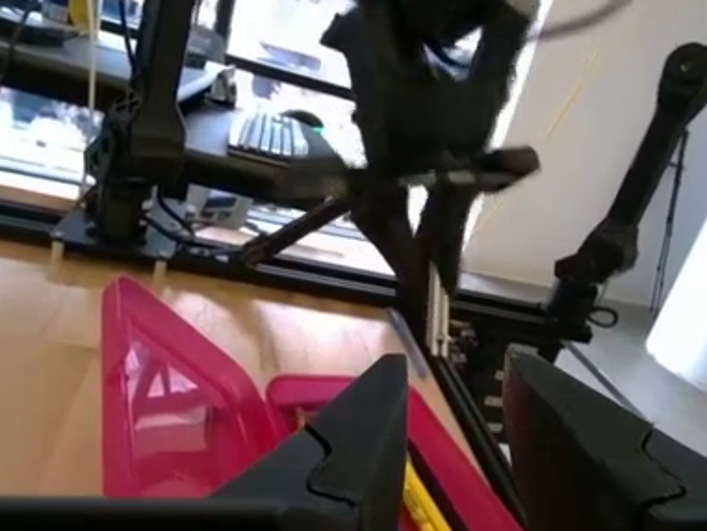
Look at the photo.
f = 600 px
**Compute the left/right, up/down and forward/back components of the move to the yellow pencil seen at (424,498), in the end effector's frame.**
17 mm to the right, 252 mm down, 262 mm forward.

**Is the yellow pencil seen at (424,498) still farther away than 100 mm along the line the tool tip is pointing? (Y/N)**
Y.

